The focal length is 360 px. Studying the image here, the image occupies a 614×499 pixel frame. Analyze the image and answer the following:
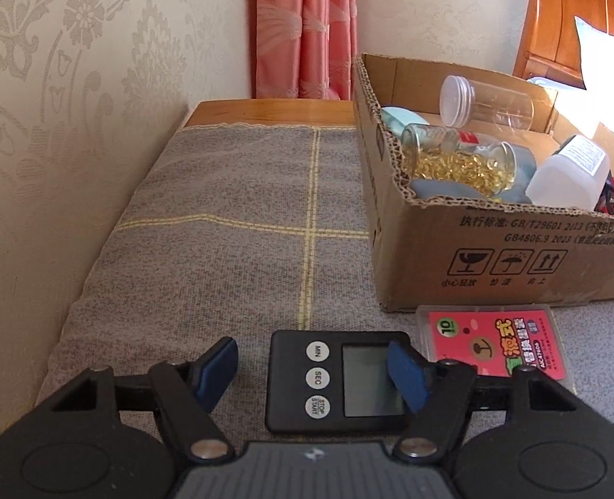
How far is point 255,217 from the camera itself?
235 mm

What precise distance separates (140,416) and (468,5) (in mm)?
1516

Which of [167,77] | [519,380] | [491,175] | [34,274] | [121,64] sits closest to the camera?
[519,380]

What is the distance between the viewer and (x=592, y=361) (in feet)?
0.52

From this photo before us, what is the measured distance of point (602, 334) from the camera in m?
0.17

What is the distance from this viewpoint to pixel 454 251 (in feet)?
0.49

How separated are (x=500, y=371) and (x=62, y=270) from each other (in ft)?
0.84

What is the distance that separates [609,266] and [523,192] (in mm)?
75

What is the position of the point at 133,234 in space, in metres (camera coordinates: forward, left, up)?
(0.222, 0.118, 0.011)

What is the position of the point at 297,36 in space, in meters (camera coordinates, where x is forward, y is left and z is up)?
(0.682, 0.022, 0.469)

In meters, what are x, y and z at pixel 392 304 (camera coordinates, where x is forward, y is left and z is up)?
(0.180, -0.045, -0.029)

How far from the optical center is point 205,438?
62 millimetres

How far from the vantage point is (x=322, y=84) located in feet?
2.58

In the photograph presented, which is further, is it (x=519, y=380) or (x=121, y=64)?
(x=121, y=64)

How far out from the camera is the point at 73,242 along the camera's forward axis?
195mm

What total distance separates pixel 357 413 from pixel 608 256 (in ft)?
0.55

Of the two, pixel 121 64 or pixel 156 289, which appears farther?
pixel 121 64

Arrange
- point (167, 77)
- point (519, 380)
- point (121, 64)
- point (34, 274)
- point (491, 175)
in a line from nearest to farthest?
point (519, 380)
point (34, 274)
point (491, 175)
point (121, 64)
point (167, 77)

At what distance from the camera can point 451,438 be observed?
6.0 cm

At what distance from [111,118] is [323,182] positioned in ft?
0.57

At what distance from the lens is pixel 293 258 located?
21.3 centimetres

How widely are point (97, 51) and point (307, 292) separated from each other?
22.3 cm

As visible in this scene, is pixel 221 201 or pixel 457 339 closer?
pixel 457 339
